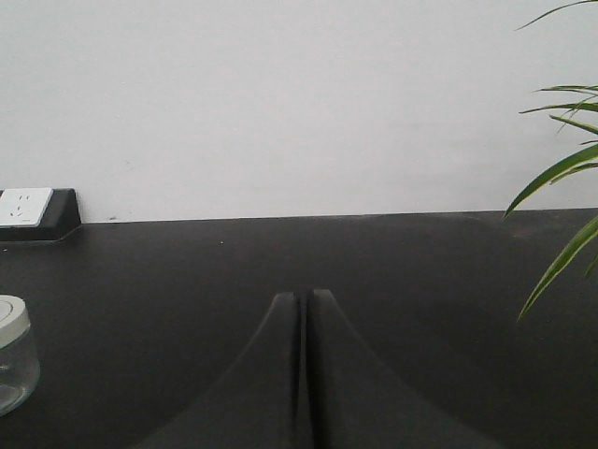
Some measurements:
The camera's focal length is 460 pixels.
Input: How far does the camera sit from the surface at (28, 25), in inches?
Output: about 30.5 inches
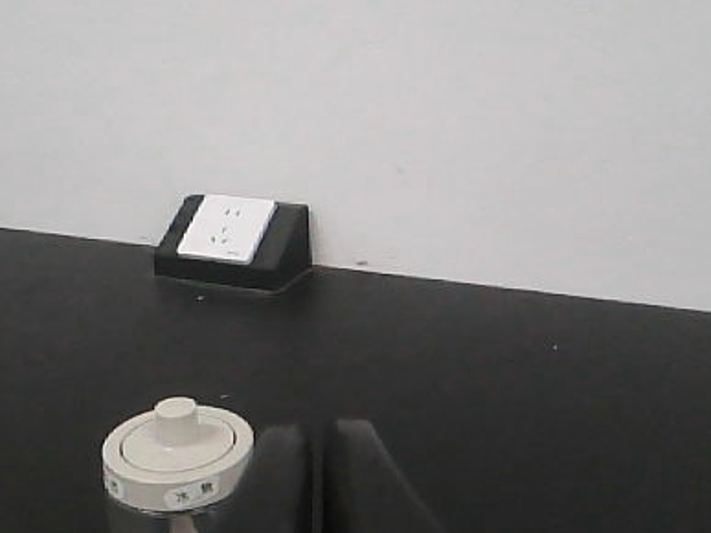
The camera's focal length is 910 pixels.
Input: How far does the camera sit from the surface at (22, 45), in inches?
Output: about 41.1 inches
